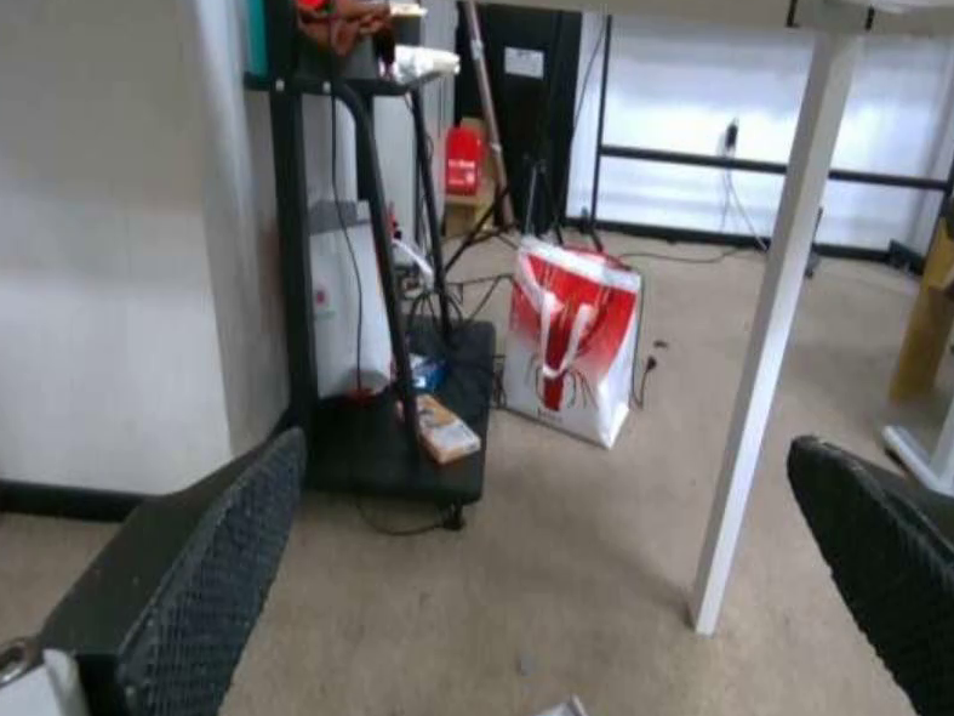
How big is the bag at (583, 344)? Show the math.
Actual size ≈ 28.4 cm
Opposite edges: (508, 335), (634, 350)
Size in the image = √((634 − 508)² + (350 − 335)²) = 127 px
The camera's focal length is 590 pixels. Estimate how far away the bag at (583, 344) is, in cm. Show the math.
Depth = focal length × actual size / size in the image = 590 × 28.4 / 127 = 131.9 cm
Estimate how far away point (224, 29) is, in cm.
83.7
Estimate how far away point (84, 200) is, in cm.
81.8
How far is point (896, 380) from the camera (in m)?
1.680
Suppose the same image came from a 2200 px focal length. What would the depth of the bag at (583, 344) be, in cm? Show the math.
Depth = focal length × actual size / size in the image = 2200 × 28.4 / 127 = 492.0 cm
